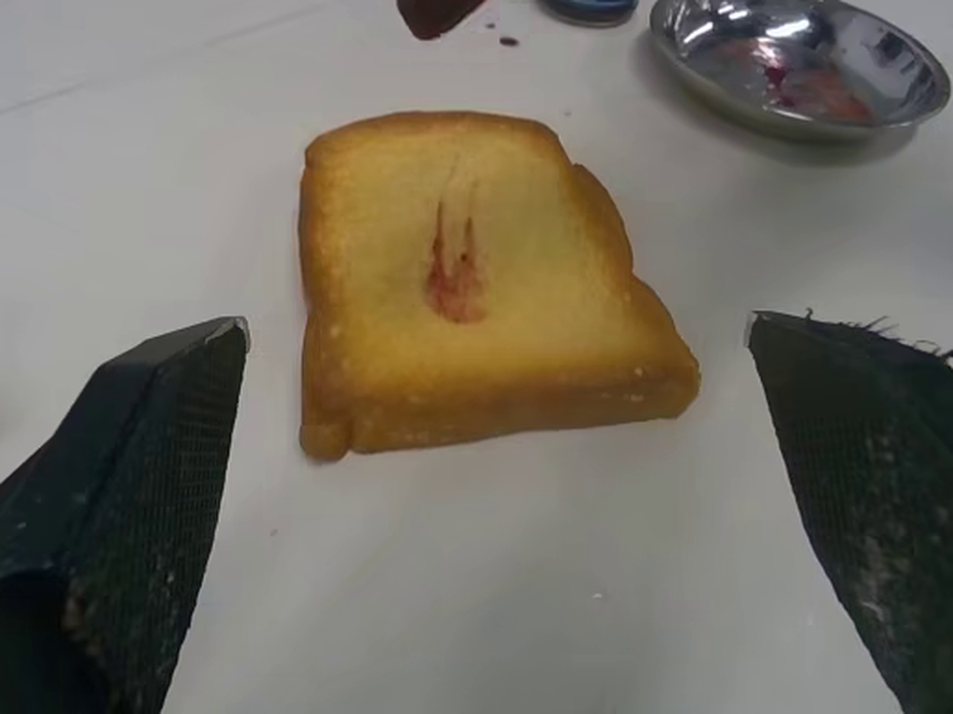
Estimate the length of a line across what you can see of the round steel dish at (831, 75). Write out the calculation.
Physical size ≈ 13.5 cm
Edges: (651, 26), (944, 106)
Size in the image = √((944 - 651)² + (106 - 26)²) = 304 px
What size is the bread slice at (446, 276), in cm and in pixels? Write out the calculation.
Physical size ≈ 10.6 cm
Edges: (306, 294), (629, 253)
Size in the image = √((629 - 306)² + (294 - 253)²) = 326 px
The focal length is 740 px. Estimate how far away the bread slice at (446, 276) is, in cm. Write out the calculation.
Distance from the camera = focal length × physical size / size in the image = 740 × 10.6 / 326 = 24.1 cm
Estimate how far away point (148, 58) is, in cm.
32.5
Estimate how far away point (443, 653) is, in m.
0.166
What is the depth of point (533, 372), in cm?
20.9
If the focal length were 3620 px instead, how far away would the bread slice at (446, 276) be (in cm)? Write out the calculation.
Distance from the camera = focal length × physical size / size in the image = 3620 × 10.6 / 326 = 117.7 cm
